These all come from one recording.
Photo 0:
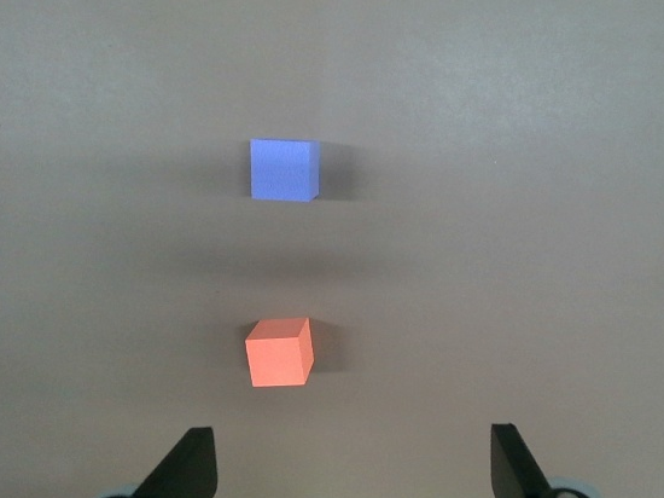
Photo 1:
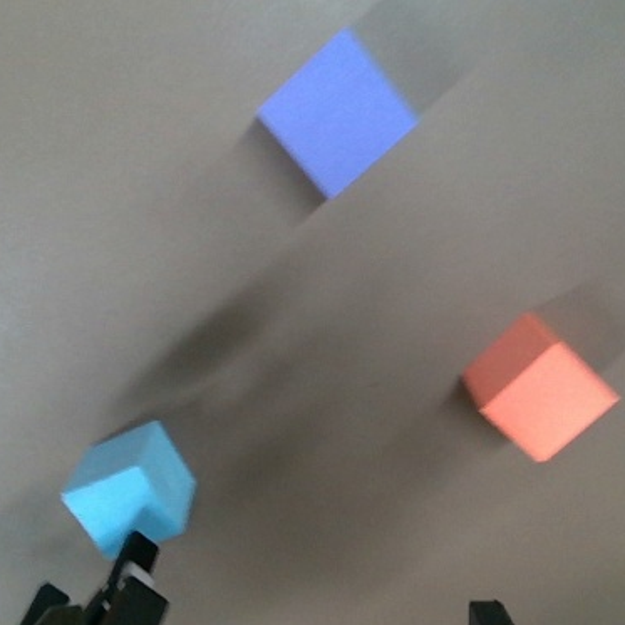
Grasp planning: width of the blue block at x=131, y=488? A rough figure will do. 8 centimeters.
